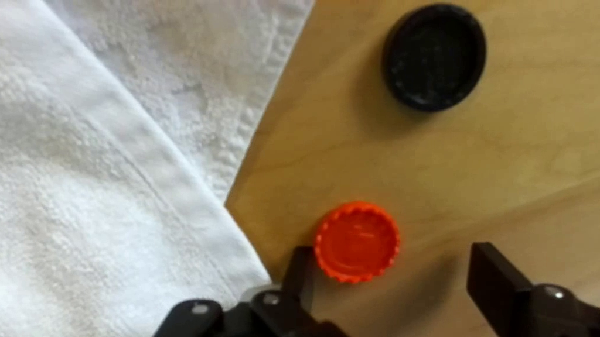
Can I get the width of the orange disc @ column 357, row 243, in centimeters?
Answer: 3.1 cm
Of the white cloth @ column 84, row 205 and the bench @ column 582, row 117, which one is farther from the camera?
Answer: the bench
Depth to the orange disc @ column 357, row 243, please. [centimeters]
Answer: 15.6 cm
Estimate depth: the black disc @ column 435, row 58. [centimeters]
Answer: 13.0 cm
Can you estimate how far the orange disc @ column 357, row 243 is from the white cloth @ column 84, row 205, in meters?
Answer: 0.089 m
